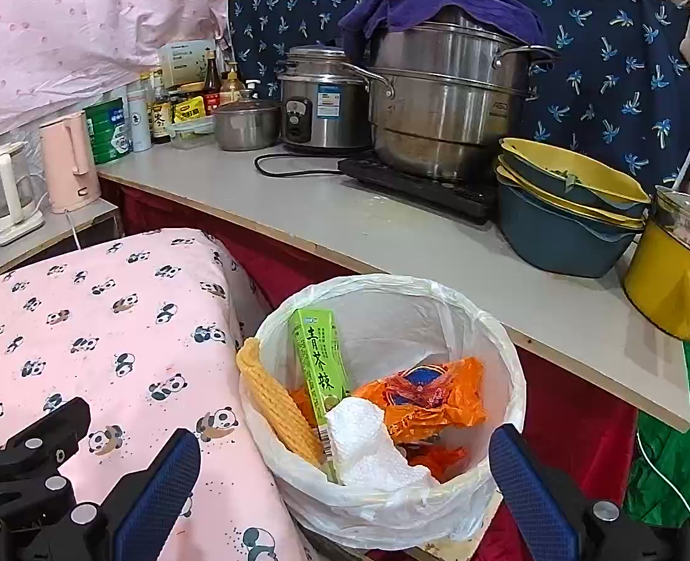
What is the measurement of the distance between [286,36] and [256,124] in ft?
1.45

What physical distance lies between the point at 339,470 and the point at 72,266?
1.641 feet

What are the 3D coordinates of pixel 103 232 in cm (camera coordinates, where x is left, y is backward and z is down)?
(56.8, -77.6, -13.0)

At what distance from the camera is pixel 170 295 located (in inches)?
16.67

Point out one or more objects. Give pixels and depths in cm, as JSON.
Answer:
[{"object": "white-lined trash bin", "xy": [406, 304], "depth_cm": 42.0}, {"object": "yellow sponge cloth", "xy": [276, 403], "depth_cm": 28.7}, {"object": "pink panda cloth", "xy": [108, 341], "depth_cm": 35.8}, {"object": "orange wrapper", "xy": [437, 393], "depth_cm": 37.6}, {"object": "crumpled white tissue", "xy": [369, 452], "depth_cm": 30.9}, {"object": "counter", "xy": [356, 223], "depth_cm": 55.0}]

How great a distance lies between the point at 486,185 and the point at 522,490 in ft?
1.97

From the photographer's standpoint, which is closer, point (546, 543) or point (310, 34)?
point (546, 543)

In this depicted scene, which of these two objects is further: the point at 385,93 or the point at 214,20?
the point at 214,20

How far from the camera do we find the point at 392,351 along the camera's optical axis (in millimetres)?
458

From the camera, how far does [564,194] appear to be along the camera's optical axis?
0.39 m

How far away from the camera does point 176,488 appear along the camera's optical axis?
9.1 cm

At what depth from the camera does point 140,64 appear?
1001mm

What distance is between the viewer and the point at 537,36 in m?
0.45

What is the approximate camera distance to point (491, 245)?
1.733 ft

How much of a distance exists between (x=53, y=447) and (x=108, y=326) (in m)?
0.33

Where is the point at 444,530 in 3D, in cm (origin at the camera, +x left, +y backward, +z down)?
(-8.1, -25.2, 19.8)

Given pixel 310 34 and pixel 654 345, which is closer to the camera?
pixel 654 345

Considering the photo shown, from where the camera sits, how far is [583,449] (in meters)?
0.43
